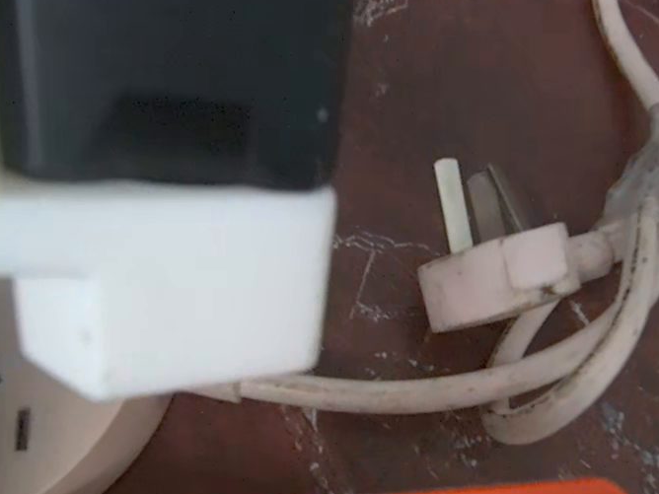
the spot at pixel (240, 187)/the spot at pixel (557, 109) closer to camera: the spot at pixel (240, 187)
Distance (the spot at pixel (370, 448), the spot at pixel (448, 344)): 1.3 inches
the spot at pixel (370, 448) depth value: 6.4 inches
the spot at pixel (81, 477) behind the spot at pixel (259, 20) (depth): 3.2 inches
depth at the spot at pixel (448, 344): 6.8 inches
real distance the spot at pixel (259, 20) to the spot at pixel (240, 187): 0.5 inches
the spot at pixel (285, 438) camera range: 6.5 inches
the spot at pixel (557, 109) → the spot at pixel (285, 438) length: 4.7 inches
